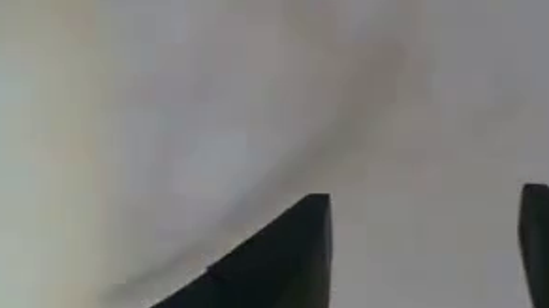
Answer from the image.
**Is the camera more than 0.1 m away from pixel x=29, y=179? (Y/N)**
Y

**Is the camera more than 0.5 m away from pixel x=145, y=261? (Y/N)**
N

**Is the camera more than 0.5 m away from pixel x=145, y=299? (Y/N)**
N

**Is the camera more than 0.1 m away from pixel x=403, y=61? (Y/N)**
Y

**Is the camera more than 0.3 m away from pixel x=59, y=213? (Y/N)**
N

